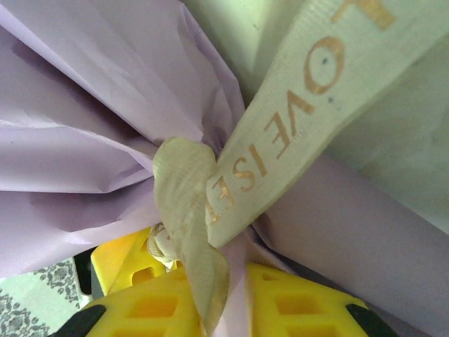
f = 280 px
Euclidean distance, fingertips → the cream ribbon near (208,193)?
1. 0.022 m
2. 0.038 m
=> 2
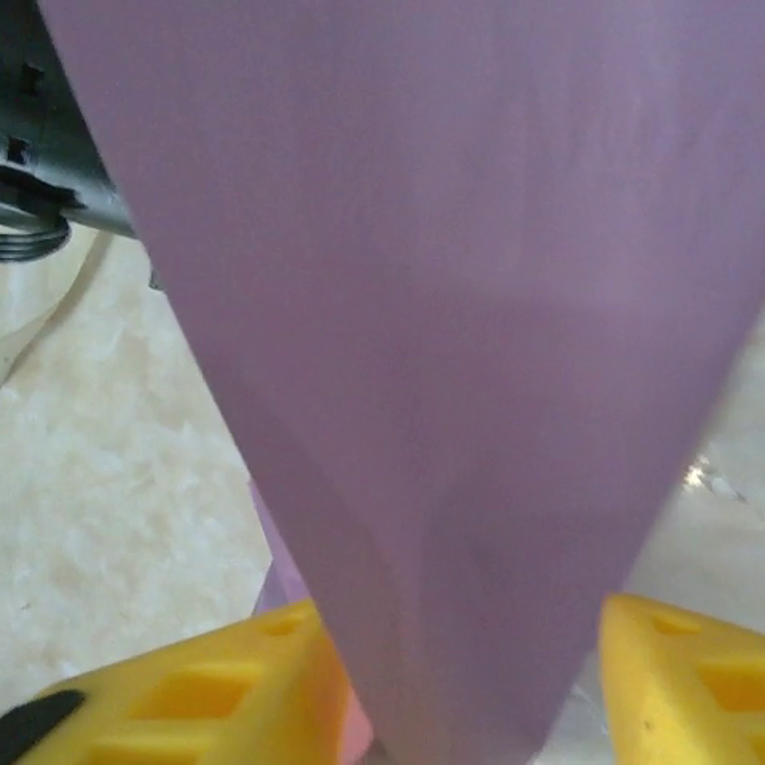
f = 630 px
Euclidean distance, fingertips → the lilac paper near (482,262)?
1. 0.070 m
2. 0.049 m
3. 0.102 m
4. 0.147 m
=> 4
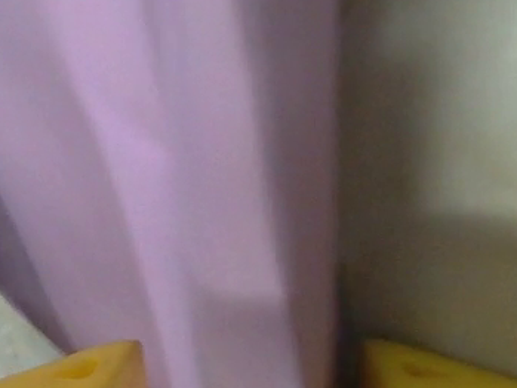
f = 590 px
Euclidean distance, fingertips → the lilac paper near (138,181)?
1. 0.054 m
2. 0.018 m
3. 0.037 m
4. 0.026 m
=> 1
